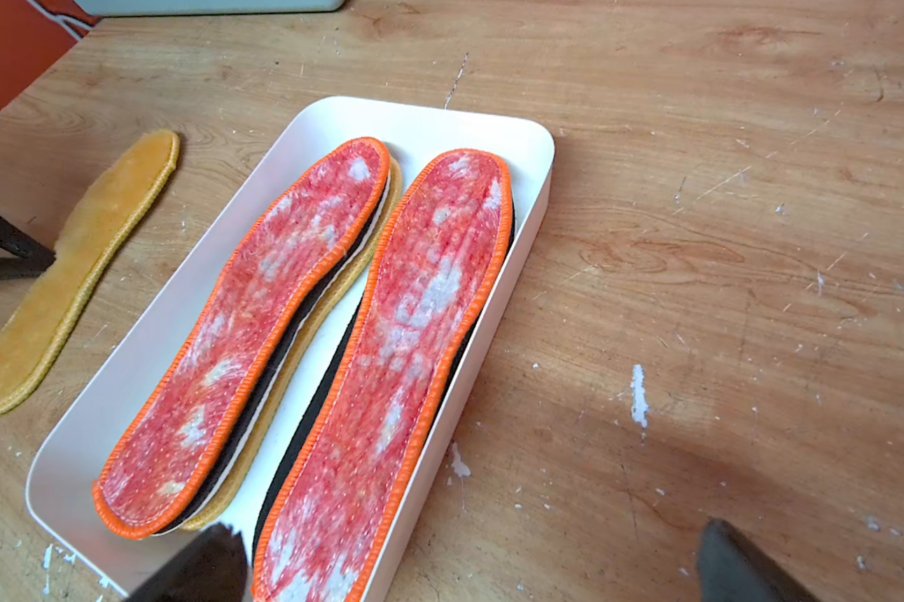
Find the left/right offset of the mottled red insole at (446, 235) relative to the tips of the gripper. Roughly is fine.
It comes to 13mm left.
how far is the mottled red insole at (446, 235) in front of gripper along the direction its pointing
Roughly is fine.
Something like 180mm.
